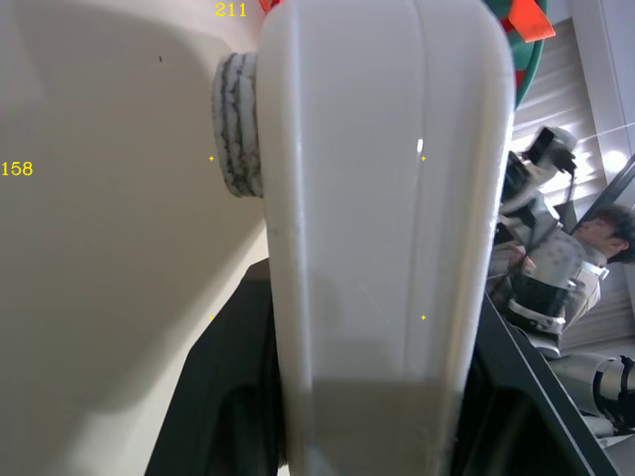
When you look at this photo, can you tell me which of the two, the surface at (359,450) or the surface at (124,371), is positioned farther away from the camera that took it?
The surface at (124,371).
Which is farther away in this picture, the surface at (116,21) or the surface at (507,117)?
The surface at (116,21).
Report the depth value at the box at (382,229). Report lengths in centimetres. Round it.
6 centimetres.
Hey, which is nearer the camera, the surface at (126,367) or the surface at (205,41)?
The surface at (126,367).
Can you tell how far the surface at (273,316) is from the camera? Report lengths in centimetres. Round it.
7 centimetres.
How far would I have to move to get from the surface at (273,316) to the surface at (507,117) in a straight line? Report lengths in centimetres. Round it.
5 centimetres.
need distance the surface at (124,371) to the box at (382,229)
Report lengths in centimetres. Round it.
7 centimetres.
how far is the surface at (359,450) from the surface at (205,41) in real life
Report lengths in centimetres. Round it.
17 centimetres.
